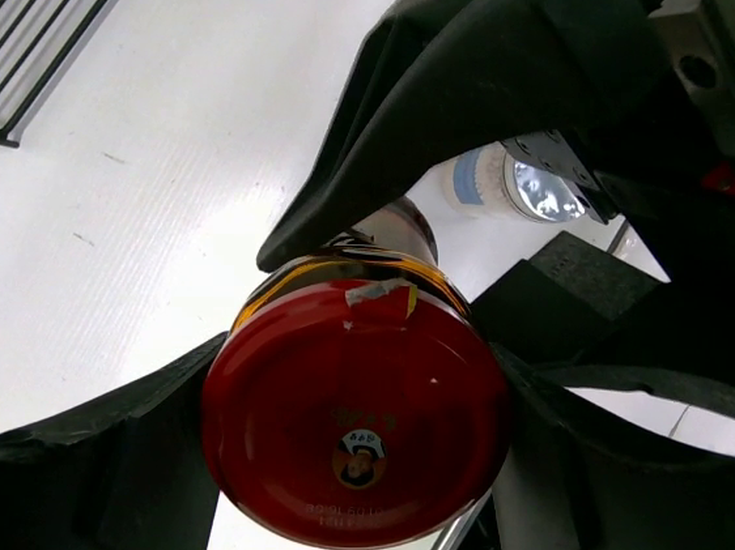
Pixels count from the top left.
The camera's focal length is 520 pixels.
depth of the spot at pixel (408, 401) About 10.2 cm.
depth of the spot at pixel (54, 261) About 38.6 cm.
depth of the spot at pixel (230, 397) About 10.0 cm.
